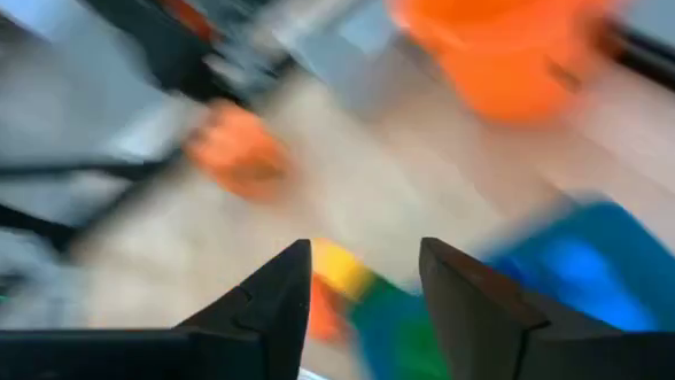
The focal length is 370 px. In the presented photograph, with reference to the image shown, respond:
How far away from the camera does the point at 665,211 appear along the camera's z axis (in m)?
0.26

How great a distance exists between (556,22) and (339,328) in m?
0.27

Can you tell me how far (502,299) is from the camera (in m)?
0.07

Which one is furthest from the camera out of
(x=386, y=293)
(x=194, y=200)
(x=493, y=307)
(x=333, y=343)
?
(x=194, y=200)

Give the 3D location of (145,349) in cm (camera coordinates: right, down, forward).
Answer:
(-1.8, 1.5, 3.3)

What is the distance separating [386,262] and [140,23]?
412 millimetres

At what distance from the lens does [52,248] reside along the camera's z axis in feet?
1.88

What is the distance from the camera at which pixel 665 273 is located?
0.20 metres

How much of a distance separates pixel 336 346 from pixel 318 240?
0.361 ft

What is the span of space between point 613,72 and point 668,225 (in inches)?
5.69

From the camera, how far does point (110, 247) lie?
0.60 m

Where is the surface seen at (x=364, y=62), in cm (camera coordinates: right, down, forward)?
(2.8, -13.2, 38.4)

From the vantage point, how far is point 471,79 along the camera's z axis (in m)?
0.30

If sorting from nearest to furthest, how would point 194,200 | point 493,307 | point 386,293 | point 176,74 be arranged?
1. point 493,307
2. point 386,293
3. point 176,74
4. point 194,200

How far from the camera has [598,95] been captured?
1.054ft

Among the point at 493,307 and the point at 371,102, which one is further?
the point at 371,102

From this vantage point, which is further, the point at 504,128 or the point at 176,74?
the point at 176,74

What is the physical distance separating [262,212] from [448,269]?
1.293 feet

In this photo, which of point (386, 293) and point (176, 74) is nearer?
point (386, 293)

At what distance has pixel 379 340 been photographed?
0.26m

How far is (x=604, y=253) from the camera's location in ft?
0.73

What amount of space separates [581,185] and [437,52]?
0.15m

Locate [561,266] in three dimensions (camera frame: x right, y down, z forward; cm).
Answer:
(13.7, 4.7, 22.7)
